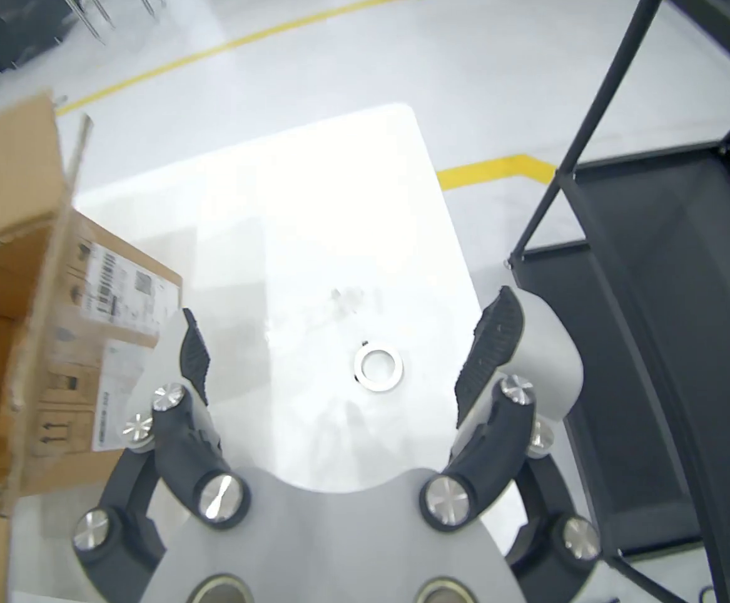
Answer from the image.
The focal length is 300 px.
How far back from the lens is pixel 261,144?
(A) 95 centimeters
(B) 45 centimeters
(C) 200 centimeters
B
Does the camera see the smooth white desk @ 331,214 at a greater distance than pixel 109,186?
(A) Yes
(B) No
B
Find which of pixel 453,231 and pixel 375,79 lies farther from the camera.
(A) pixel 375,79
(B) pixel 453,231
A
In this picture, how far from the camera is pixel 118,37?
(A) 149 centimeters
(B) 213 centimeters
B
Distance of pixel 218,211 from the lens?
(A) 23 centimeters
(B) 42 centimeters
(C) 13 centimeters
B
